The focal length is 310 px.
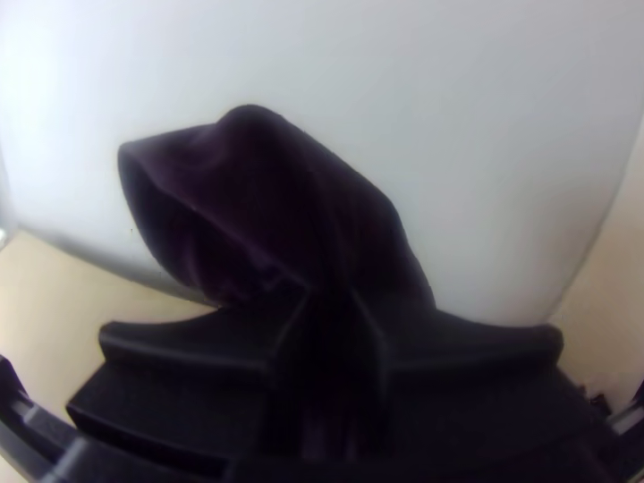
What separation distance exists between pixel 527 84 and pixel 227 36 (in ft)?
1.528

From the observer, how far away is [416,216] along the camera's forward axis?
19.61 inches

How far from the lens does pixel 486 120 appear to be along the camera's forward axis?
0.389 metres

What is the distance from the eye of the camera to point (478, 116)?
389mm

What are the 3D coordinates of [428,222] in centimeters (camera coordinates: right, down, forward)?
(18.1, -3.0, 50.0)

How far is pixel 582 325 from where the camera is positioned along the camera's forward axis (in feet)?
1.767

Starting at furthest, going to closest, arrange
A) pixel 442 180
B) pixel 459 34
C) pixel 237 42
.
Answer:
pixel 442 180, pixel 237 42, pixel 459 34

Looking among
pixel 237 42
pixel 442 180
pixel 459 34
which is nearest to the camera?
pixel 459 34

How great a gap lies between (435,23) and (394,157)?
0.215 meters

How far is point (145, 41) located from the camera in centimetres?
38.3

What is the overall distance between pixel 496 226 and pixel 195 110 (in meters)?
0.562

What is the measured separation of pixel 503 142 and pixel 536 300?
0.405 m

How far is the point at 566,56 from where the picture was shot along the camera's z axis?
29.8 cm

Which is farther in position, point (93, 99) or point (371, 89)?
point (93, 99)

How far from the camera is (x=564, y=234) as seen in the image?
0.477 metres

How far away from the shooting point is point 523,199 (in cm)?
45.1

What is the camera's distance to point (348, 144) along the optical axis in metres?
0.445

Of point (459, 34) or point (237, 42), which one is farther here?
point (237, 42)

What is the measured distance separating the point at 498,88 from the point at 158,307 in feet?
2.289

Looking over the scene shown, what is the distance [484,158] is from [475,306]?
332 mm

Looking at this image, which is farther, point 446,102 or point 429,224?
point 429,224

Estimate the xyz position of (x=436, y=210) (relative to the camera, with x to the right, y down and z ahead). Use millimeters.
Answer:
(190, -49, 486)

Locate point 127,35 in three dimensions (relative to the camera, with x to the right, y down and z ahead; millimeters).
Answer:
(-362, -357, 377)
